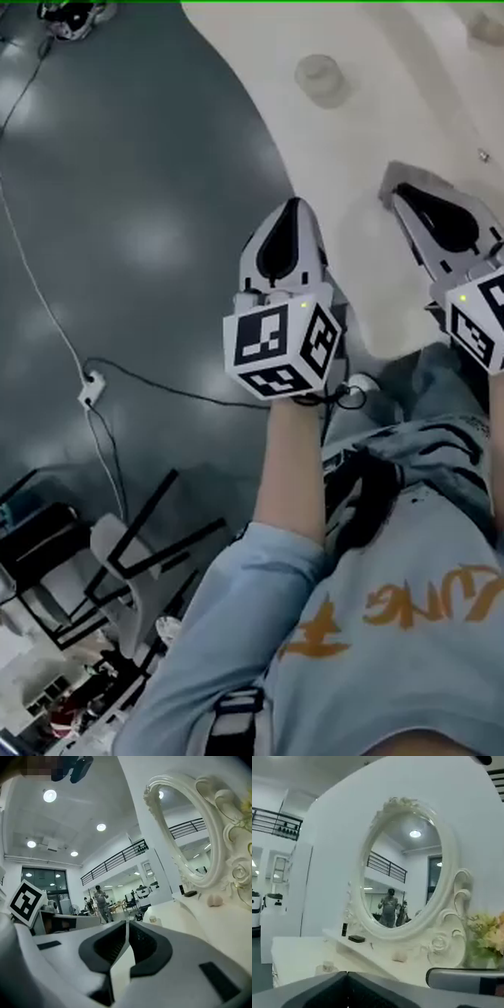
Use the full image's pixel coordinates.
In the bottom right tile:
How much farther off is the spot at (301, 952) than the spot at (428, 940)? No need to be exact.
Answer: ~3 in
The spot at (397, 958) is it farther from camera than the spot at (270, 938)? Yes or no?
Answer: no
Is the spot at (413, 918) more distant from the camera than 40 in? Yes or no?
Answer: no
